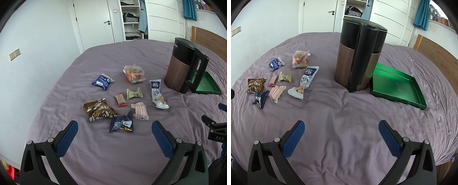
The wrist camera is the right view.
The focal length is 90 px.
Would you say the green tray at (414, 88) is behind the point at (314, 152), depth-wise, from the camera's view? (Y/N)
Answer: Y
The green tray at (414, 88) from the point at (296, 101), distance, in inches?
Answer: 21.6 inches
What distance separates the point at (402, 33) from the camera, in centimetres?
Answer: 105.5 centimetres
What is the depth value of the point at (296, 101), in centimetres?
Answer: 22.2 centimetres
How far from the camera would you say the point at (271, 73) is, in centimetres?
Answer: 29.0 centimetres
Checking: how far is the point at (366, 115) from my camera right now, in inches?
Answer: 8.6 inches
